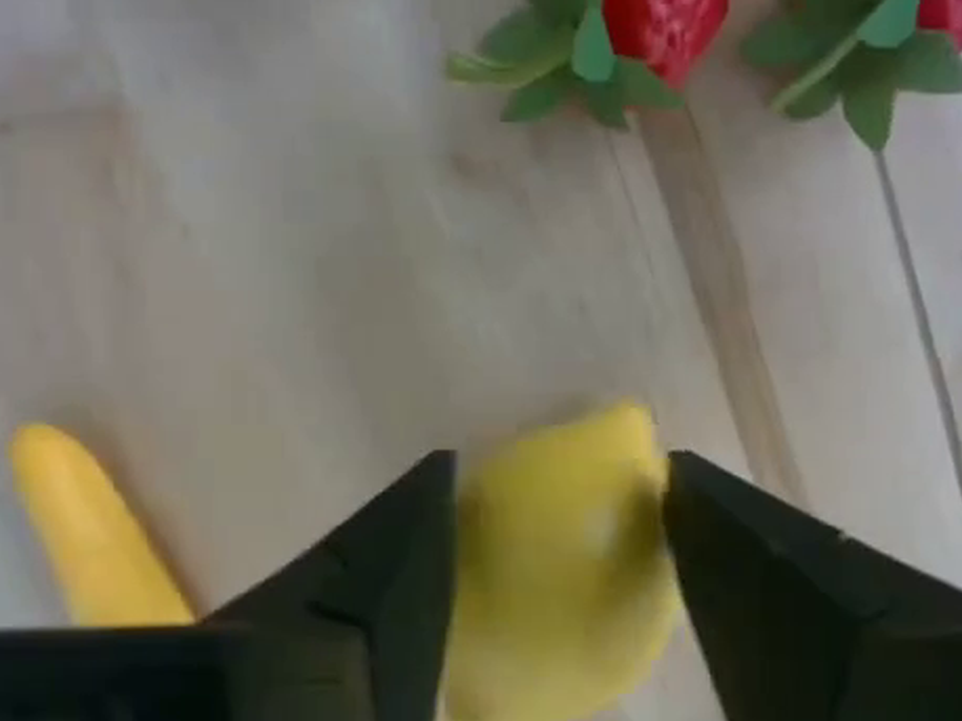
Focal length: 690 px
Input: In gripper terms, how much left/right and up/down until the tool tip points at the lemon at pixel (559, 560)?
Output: Left: 0.4 cm / down: 0.9 cm.
